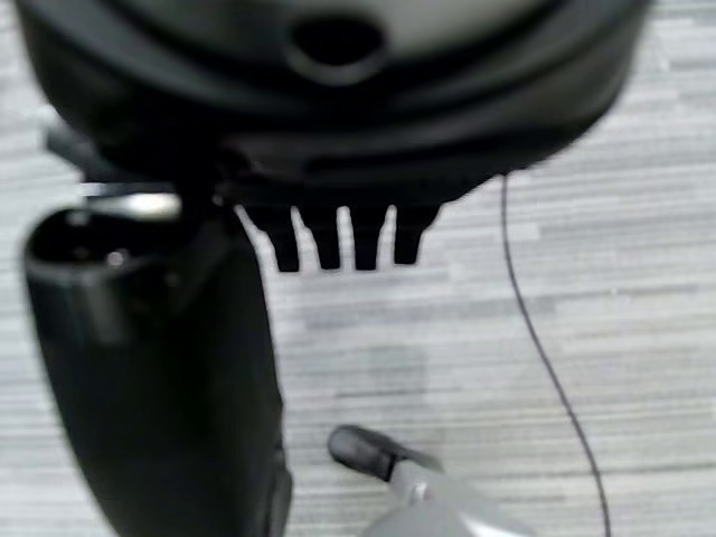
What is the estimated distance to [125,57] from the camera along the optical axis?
44mm

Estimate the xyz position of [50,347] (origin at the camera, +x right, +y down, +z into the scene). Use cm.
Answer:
(-5.1, 1.1, 5.6)

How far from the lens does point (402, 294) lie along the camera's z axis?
0.621 meters

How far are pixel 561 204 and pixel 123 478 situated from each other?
73.2 cm

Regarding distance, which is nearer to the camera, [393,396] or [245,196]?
[245,196]

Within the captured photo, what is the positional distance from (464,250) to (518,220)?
0.116 meters

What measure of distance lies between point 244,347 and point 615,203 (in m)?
0.759

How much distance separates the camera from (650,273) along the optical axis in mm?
597

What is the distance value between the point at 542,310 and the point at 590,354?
0.350 feet

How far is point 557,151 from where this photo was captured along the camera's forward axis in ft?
0.198

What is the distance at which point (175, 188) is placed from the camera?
0.068 meters

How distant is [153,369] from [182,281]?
1.8cm

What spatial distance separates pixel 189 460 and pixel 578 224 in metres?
0.719

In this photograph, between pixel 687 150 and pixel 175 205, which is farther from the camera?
pixel 687 150

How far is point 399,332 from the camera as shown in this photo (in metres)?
0.611

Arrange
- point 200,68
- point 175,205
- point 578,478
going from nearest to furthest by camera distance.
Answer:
point 200,68 → point 175,205 → point 578,478

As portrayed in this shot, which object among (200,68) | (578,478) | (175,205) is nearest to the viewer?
(200,68)

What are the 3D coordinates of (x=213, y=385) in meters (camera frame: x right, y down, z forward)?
(-0.033, 0.024, 0.077)

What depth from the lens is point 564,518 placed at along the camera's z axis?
0.553 meters

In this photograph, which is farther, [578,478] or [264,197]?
[578,478]

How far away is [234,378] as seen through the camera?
8.4cm

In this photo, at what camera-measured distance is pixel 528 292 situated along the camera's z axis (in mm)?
607

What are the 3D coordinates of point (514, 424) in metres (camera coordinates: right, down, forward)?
(0.268, 0.247, 0.576)
